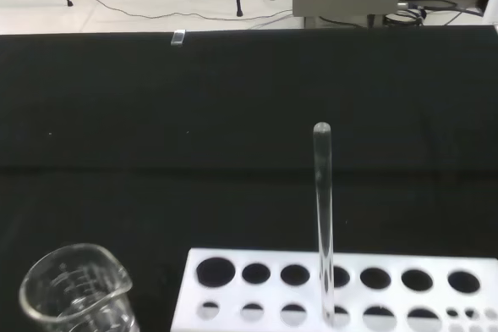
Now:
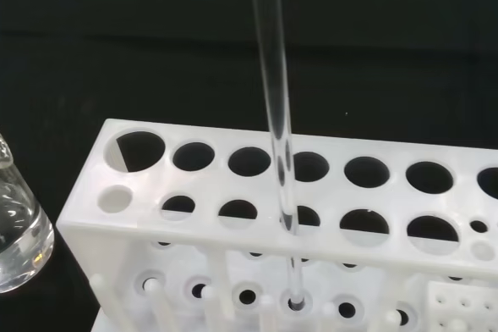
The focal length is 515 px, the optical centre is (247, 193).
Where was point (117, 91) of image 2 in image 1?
[167, 214]
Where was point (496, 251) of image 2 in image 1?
[465, 330]
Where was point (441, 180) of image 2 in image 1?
[423, 280]
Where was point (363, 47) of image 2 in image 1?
[352, 168]
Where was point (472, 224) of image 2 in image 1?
[448, 312]
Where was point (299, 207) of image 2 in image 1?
[335, 307]
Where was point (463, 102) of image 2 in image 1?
[432, 210]
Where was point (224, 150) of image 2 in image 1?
[276, 267]
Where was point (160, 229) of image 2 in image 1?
[243, 330]
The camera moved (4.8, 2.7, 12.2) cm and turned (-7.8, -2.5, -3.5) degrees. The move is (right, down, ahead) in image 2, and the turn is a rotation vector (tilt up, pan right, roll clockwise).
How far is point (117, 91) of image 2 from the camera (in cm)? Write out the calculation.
Match in image 1: (167, 214)
Lens distortion: small
With the camera's turn undone = (167, 214) rotated by (7.8, 2.5, 3.5) degrees = (191, 140)
Parallax in x = 191 - 117 = 74 px
Pixels from centre = 191 - 247 = -56 px
Depth = (focal length * move right - pixels from centre * move ahead) / parallax = (515 * 4.8 - (-56) * 12.2) / 74 = (2472 - (-683.2)) / 74 = 3155.2 / 74 = 42.6 cm
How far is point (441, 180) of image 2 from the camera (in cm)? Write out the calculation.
Match in image 1: (423, 280)
Lens distortion: small
With the camera's turn undone = (423, 280) rotated by (7.8, 2.5, 3.5) degrees = (442, 221)
Parallax in y = 221 - 180 = 41 px
Pixels from centre = 221 - 193 = 28 px
Depth = (focal length * move down - pixels from centre * move ahead) / parallax = (515 * 2.7 - 28 * 12.2) / 41 = (1390.5 - 341.6) / 41 = 1048.9 / 41 = 25.6 cm
